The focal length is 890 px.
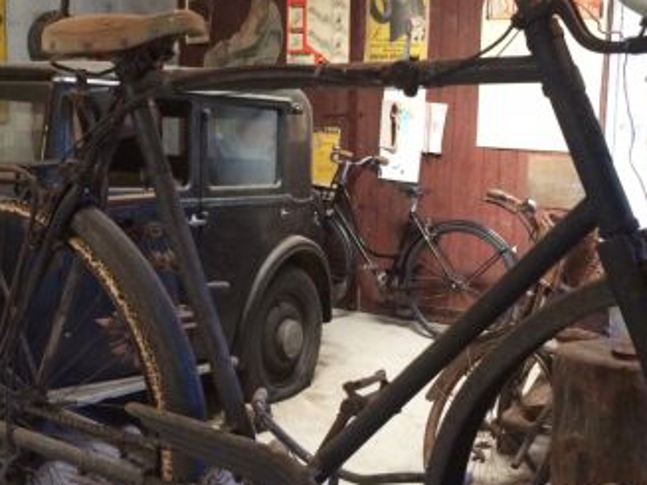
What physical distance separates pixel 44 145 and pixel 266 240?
1232mm

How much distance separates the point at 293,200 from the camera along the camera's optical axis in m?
3.94

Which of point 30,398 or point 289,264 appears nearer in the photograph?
point 30,398

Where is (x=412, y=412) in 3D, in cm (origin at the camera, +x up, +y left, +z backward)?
(-71, -37, -378)

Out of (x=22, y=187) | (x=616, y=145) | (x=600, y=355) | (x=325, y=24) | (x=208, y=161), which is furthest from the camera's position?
(x=325, y=24)

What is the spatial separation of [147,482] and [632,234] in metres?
0.90

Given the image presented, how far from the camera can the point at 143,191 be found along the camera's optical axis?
9.95 ft

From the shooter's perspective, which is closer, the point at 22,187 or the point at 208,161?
the point at 22,187

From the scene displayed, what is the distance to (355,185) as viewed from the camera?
18.4ft

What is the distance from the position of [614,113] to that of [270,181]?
1.94 m

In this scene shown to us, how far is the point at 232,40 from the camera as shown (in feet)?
19.2

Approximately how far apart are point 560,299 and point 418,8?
4225mm

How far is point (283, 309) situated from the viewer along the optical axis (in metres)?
3.94

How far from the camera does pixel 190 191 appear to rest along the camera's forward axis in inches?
132

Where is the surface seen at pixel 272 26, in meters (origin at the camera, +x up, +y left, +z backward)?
(1.40, 0.34, -5.73)

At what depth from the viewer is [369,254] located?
208 inches

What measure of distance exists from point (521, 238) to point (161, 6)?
301 cm

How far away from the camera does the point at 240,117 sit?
364 centimetres

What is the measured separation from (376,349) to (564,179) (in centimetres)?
134

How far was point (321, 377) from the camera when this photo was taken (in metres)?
4.24

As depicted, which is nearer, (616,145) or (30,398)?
(30,398)

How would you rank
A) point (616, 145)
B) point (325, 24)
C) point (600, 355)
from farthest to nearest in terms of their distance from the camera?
point (325, 24) → point (616, 145) → point (600, 355)

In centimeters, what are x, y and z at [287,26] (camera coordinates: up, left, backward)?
(139, 23, -571)
